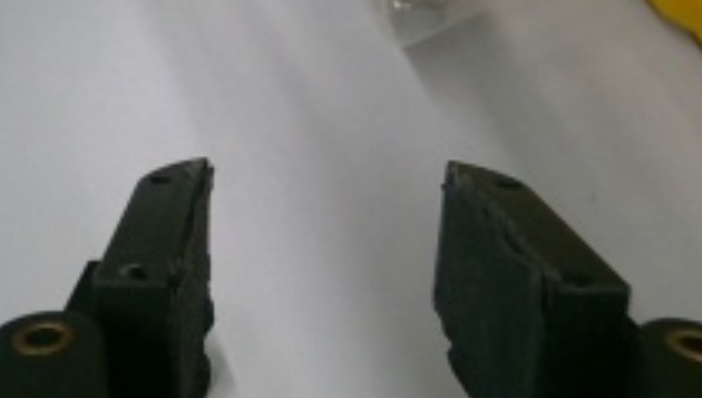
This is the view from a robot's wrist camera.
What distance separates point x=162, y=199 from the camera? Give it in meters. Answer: Its depth is about 0.090 meters.
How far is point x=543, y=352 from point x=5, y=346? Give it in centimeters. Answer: Approximately 5.3 centimeters.
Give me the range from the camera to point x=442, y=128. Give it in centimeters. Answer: Around 21.2 centimeters.
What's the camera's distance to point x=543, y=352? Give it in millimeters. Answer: 77 millimeters or so.
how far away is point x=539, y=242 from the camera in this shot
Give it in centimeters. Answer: Looks like 8.3 centimeters.
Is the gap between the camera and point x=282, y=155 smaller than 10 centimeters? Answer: No.
